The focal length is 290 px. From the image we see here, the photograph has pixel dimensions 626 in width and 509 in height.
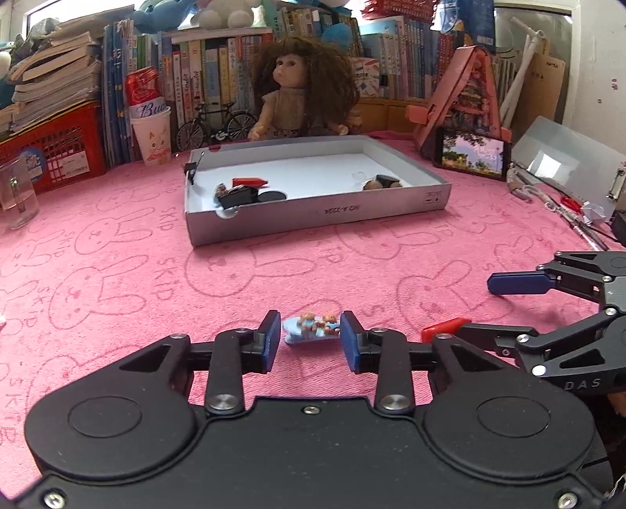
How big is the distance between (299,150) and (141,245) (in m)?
0.305

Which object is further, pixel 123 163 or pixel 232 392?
pixel 123 163

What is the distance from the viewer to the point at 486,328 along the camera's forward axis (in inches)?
6.15

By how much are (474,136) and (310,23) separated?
43.8 cm

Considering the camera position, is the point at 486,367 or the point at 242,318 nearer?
the point at 486,367

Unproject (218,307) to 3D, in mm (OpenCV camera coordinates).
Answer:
(-67, 44, 200)

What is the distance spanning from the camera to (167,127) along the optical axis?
452 mm

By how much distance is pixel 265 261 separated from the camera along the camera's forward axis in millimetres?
244

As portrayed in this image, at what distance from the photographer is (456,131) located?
466mm

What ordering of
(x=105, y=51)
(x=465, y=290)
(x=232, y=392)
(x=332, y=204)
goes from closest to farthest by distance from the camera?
(x=232, y=392)
(x=465, y=290)
(x=332, y=204)
(x=105, y=51)

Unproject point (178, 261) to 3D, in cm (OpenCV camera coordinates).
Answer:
(-11.9, 1.3, 24.1)

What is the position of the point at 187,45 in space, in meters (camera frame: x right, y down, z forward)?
(-0.249, -0.403, 0.442)

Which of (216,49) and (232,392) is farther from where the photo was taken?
(216,49)

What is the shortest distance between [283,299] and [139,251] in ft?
0.515

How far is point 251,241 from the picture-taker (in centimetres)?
26.8

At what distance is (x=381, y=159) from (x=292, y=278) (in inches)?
12.45

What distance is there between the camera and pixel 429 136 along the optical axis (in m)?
0.491

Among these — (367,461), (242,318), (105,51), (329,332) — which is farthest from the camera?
(105,51)

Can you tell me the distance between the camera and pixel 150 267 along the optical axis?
0.232 m

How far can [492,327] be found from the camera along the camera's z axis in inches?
6.09

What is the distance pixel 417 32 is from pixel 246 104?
1.603ft

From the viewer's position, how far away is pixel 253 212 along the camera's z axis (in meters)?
0.257

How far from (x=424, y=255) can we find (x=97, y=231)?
36.3 cm
